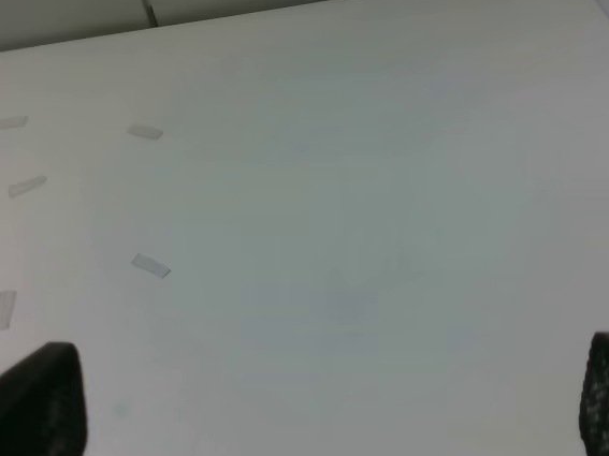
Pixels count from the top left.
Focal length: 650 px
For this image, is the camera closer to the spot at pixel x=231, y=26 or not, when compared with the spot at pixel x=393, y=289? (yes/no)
No
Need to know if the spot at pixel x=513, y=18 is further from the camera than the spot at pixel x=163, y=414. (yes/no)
Yes
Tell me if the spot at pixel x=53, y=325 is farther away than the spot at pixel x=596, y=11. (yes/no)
No
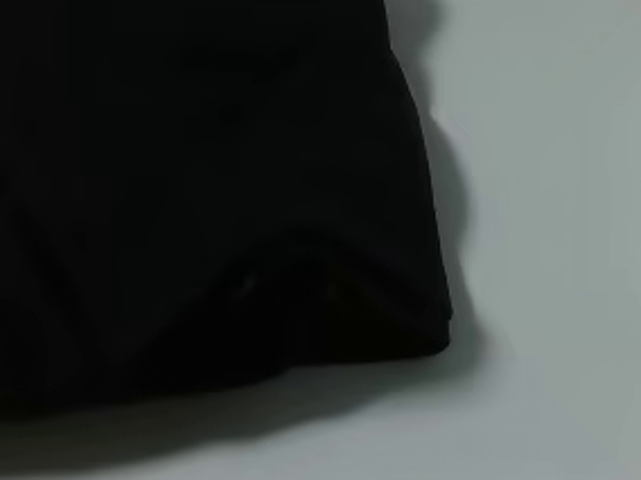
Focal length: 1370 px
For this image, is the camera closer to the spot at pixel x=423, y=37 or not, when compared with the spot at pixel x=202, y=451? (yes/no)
No
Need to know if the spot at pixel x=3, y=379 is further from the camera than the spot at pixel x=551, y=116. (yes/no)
No
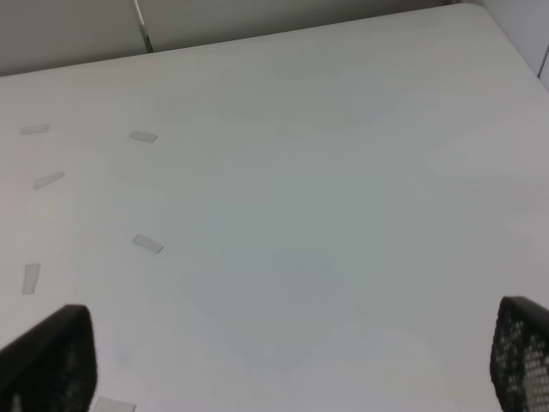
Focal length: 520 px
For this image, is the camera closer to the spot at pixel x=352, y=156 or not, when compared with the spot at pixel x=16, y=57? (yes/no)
Yes
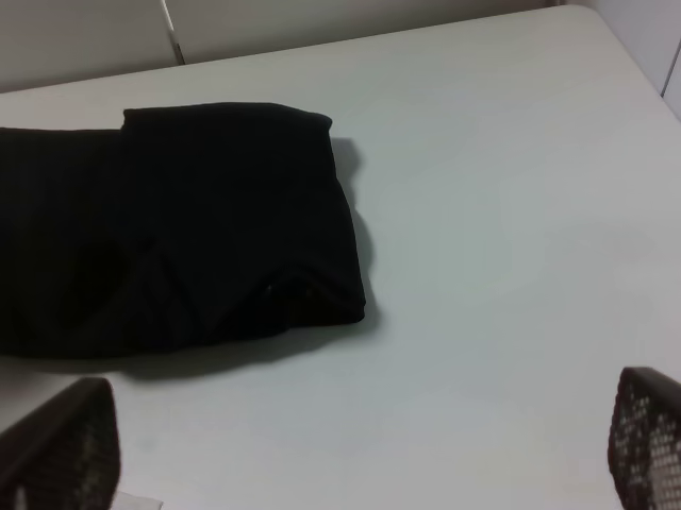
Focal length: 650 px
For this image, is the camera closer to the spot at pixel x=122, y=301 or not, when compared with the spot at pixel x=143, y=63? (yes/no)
Yes
